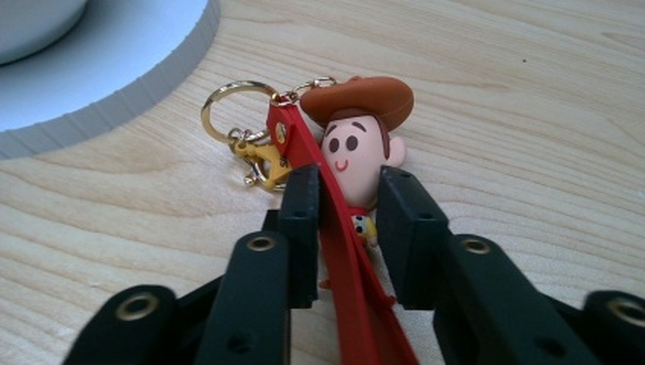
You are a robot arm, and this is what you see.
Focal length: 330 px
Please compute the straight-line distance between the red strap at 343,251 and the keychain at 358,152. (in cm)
3.0 cm.
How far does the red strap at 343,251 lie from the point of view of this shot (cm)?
8.1 cm.
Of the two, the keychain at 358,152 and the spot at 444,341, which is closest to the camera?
The spot at 444,341.
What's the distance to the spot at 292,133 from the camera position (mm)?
103 mm.
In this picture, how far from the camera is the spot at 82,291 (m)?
0.109 m.
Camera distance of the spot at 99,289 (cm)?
10.9 cm.
